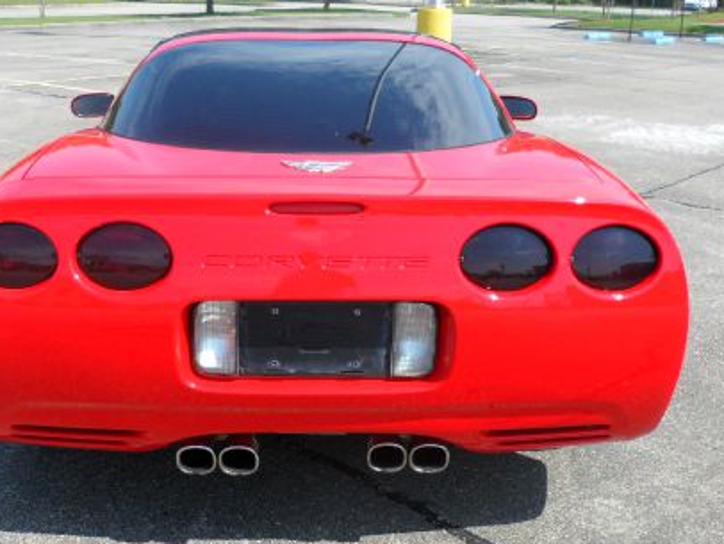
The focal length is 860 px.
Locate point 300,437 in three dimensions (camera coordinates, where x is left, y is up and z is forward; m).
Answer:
(0.22, -0.58, 3.00)

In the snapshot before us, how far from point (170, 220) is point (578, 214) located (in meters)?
1.04

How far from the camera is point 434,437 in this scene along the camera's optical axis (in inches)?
90.8

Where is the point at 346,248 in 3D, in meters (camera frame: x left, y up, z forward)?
(0.04, 0.06, 2.09)

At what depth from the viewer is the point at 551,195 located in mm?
2260

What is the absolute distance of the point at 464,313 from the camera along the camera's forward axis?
7.06ft

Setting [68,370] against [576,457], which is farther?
[576,457]

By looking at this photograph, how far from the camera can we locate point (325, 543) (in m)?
2.49

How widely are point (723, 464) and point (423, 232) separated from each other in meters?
1.64

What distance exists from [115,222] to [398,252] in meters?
0.71

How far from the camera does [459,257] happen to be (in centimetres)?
215

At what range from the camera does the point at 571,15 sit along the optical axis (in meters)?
53.8

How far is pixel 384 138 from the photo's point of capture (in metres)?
2.71

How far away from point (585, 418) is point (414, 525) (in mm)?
639

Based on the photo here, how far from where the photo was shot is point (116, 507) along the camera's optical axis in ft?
8.53

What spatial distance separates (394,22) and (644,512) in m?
36.7

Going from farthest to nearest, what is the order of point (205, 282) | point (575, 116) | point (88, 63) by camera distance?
point (88, 63) → point (575, 116) → point (205, 282)

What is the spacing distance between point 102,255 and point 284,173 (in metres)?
0.52

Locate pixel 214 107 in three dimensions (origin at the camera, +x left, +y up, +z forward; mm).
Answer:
(488, 544, 2818)

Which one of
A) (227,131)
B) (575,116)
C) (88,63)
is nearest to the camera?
(227,131)

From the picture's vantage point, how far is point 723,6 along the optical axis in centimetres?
7292

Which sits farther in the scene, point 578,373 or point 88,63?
point 88,63

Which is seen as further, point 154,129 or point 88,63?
point 88,63
